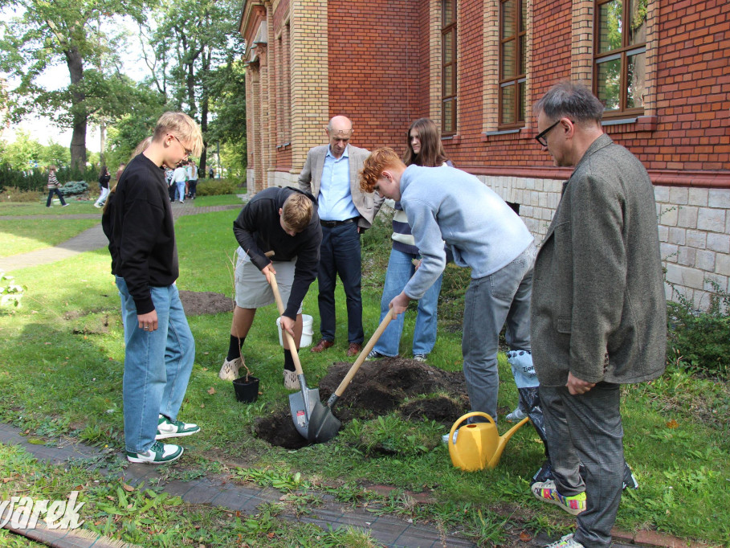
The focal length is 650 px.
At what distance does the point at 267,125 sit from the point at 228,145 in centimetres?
3208

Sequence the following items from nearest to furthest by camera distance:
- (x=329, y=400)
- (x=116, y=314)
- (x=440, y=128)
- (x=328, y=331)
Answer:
1. (x=329, y=400)
2. (x=328, y=331)
3. (x=116, y=314)
4. (x=440, y=128)

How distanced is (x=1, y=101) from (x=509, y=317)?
44.8 m

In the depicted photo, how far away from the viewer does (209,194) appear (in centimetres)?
3633

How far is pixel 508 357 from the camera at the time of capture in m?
4.03

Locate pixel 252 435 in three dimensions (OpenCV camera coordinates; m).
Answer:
(-0.79, 1.13, 4.52)

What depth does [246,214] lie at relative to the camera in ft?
17.1

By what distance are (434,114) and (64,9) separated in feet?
110

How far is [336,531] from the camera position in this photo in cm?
330

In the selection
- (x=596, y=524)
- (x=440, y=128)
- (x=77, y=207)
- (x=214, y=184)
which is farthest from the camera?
(x=214, y=184)

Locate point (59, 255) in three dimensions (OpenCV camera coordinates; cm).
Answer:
(-631, -39, 1334)

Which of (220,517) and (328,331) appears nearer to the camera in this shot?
(220,517)

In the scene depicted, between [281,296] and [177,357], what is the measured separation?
4.58 feet

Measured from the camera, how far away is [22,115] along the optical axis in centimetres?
4182

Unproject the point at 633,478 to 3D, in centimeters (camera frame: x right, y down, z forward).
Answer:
(145, 110, 349)

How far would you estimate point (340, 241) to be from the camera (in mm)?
6395

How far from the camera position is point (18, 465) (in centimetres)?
402

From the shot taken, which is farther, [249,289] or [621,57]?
[621,57]

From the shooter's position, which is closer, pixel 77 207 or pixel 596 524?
pixel 596 524

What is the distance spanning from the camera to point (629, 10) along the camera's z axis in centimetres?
744

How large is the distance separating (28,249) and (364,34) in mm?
8843

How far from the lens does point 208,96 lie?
4818cm

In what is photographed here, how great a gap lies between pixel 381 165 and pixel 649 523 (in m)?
2.50
